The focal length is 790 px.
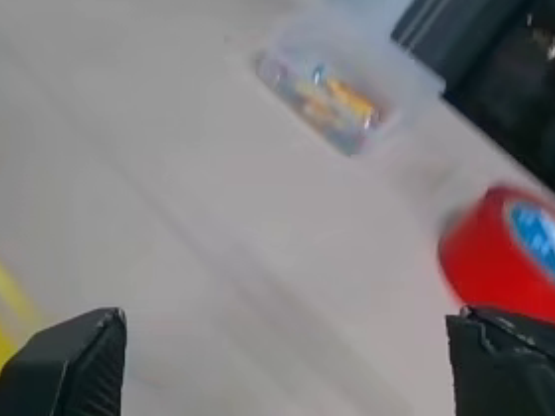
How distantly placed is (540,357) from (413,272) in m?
0.37

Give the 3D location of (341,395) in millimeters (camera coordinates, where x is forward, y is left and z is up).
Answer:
(326, -27, -79)

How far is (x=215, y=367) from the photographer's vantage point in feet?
0.98

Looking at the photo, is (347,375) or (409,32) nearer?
(347,375)

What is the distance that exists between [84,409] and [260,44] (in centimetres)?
49.9

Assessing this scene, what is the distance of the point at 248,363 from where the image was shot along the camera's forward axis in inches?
12.22

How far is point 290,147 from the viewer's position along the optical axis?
18.55 inches

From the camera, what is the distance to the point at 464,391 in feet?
0.31

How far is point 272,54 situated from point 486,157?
21.3 centimetres

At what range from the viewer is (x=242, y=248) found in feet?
1.20

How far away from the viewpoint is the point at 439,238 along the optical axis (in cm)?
49.1

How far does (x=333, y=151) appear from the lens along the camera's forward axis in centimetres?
49.8

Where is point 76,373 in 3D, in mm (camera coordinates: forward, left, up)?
(76, 20, -17)

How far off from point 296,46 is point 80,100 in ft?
0.70

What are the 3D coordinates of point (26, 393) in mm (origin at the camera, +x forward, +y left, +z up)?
(72, 24, -18)

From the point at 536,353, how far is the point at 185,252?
267mm

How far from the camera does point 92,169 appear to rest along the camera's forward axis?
13.58 inches

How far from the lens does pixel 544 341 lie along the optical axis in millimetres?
82

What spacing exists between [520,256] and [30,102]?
0.27 m
